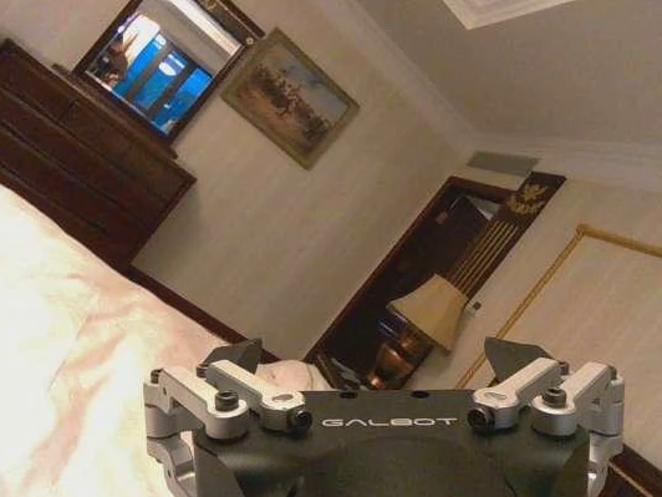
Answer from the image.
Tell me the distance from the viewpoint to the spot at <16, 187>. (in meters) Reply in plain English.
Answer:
Roughly 2.59 meters.
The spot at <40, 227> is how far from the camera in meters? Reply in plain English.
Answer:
Roughly 1.36 meters from the viewpoint.
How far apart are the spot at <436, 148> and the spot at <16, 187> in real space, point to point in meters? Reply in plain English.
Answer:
~2.74 meters
